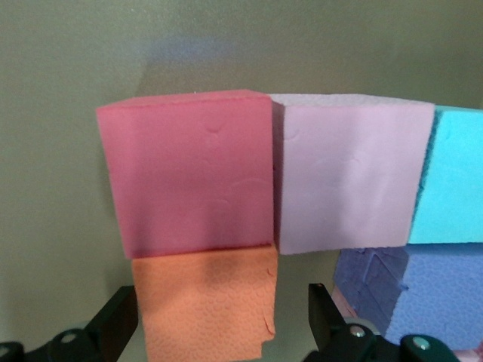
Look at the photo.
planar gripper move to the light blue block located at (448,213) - 100 mm right, 50 mm up.
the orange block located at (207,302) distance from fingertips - 43 mm.
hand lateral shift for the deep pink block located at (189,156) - 9 mm left.
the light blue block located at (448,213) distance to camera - 126 mm.
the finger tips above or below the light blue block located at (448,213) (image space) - Below.
